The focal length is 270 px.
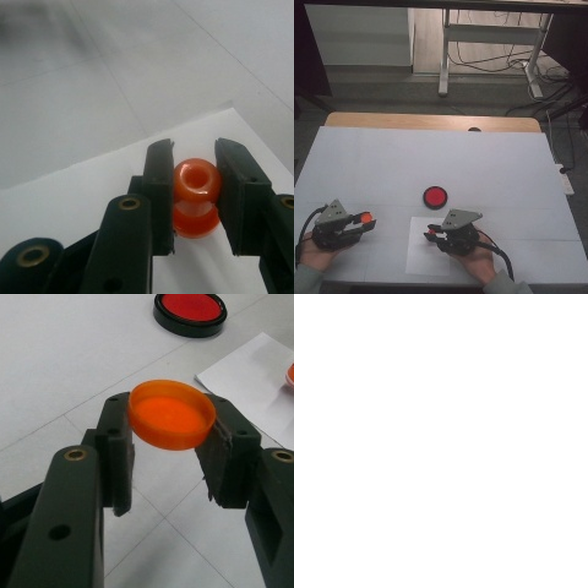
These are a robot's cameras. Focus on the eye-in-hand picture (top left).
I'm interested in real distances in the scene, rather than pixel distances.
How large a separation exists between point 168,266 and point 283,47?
18.9 cm

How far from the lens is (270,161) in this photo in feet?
0.47

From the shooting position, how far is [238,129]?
0.521ft

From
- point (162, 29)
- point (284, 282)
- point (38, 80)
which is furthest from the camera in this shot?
point (162, 29)

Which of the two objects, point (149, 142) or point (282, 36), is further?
point (282, 36)

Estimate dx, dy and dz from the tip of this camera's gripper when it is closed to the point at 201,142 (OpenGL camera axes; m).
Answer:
(0.013, 0.009, -0.045)

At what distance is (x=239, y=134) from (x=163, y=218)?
10.3 cm

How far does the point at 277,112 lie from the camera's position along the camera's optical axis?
0.541ft

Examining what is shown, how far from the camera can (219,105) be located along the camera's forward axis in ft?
0.57

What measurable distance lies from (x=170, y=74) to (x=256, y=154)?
9.0 cm

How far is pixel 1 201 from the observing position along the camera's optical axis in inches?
5.76

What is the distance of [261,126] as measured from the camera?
0.16m

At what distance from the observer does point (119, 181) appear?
0.479 ft

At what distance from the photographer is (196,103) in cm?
17.7

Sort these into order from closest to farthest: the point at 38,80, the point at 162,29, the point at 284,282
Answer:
1. the point at 284,282
2. the point at 38,80
3. the point at 162,29

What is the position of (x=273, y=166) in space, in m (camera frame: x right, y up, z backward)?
(0.070, -0.010, -0.141)

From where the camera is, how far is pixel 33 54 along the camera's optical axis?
22.8 cm

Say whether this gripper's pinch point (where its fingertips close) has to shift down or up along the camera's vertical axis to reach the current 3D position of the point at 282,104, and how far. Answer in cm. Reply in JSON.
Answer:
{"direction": "up", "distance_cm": 3.4}

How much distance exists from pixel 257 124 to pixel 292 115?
2.4 centimetres

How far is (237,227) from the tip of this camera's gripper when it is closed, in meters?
0.04

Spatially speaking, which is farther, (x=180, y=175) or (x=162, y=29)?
(x=162, y=29)

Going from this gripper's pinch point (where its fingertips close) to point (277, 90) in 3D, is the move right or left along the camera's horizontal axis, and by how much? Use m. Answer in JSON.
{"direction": "right", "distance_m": 0.071}

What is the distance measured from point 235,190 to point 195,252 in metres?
0.06

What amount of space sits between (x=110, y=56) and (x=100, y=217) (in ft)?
0.45

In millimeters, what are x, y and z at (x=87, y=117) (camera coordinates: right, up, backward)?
(-38, 20, -179)

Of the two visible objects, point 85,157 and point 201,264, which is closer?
point 201,264

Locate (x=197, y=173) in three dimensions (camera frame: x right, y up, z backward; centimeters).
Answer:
(1.6, -0.8, -8.1)
